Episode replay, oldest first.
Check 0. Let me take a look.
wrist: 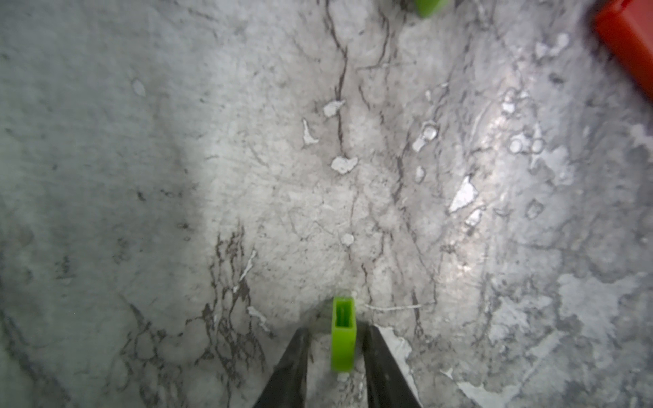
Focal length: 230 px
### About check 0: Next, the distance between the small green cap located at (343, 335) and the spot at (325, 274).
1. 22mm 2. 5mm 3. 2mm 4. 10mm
1

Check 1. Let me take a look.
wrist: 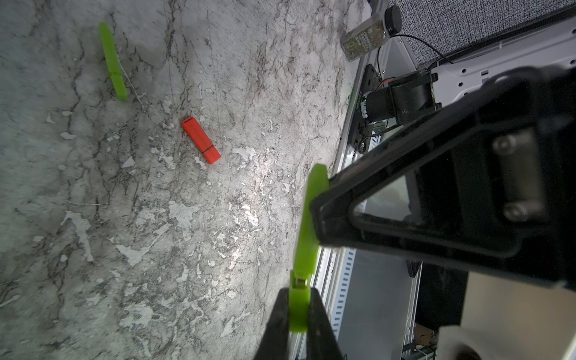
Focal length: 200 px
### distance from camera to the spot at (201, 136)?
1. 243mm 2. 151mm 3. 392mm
1

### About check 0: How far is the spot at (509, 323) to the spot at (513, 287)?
16mm

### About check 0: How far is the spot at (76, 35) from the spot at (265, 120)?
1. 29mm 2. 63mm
2

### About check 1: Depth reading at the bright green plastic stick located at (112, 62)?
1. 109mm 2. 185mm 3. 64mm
2

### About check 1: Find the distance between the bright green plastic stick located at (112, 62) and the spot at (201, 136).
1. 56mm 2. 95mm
2

